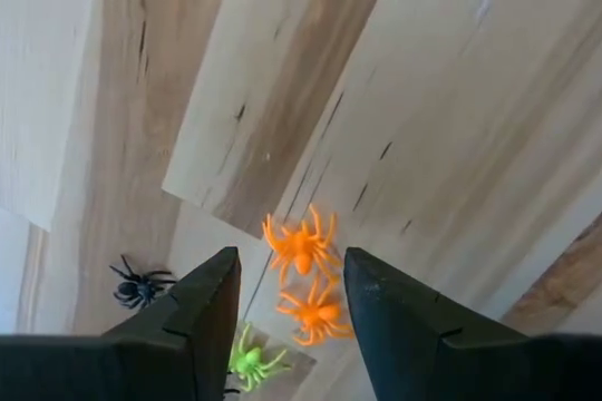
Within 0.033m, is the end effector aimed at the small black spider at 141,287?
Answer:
Nope
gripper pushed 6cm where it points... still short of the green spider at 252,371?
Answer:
Nope
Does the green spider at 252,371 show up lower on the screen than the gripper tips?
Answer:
Yep
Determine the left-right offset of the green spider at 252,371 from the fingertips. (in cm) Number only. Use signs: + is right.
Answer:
-1.5
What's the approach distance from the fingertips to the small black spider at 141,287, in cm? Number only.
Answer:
4.0
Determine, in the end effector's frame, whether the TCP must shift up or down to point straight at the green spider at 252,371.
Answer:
down
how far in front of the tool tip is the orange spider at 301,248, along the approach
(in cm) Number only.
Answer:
2.3
